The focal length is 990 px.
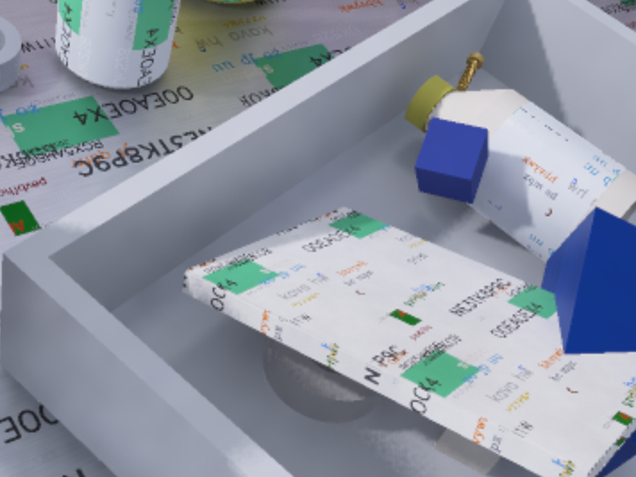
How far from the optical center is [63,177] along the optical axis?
1.684 ft

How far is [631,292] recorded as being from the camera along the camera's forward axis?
453 mm

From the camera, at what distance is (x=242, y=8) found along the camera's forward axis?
65.4 centimetres

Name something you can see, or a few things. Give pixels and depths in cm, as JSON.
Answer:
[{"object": "block", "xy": [452, 159], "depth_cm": 50.5}]

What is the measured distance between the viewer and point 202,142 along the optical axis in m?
0.448

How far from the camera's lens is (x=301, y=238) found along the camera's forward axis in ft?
1.576

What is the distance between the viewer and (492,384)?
1.259 feet
